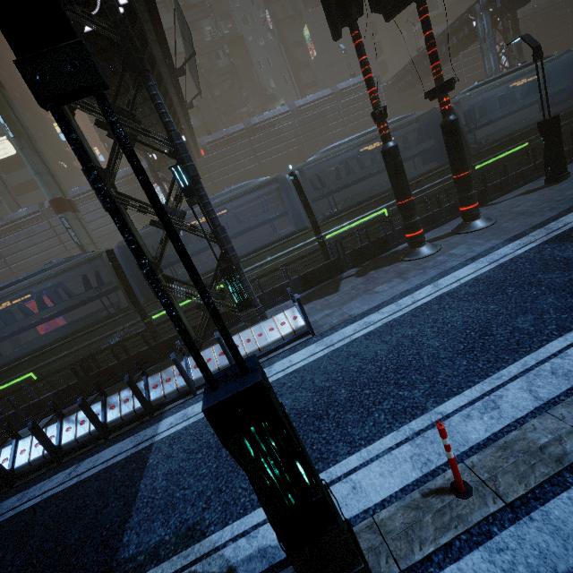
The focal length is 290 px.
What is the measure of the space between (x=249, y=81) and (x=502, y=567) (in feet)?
194

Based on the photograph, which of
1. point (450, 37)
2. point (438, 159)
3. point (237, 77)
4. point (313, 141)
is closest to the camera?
point (438, 159)

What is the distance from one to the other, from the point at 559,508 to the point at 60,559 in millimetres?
6749

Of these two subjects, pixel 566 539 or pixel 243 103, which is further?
pixel 243 103

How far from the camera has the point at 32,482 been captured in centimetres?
688

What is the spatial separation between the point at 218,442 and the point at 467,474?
4.12 m

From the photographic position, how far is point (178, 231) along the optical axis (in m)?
9.80

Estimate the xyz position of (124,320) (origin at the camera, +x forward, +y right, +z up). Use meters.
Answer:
(11.95, -6.74, -1.44)

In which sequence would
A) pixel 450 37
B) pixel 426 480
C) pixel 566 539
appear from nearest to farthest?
pixel 566 539 → pixel 426 480 → pixel 450 37

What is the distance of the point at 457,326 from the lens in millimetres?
5812

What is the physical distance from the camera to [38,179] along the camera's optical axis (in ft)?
65.3

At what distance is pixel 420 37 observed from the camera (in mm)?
59125

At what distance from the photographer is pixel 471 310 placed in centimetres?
611

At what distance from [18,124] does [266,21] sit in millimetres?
40035

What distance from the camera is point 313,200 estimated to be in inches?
564

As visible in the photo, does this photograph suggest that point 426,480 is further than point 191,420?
No

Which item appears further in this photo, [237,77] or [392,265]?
[237,77]

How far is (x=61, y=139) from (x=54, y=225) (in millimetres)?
32371

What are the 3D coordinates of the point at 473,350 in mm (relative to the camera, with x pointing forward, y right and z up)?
(5023, 3273, -1122)

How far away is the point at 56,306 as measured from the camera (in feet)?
37.7

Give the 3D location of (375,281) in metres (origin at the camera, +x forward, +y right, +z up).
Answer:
(9.77, 3.04, 0.17)

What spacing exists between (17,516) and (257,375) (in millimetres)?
7704

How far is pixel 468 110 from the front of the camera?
1406 centimetres
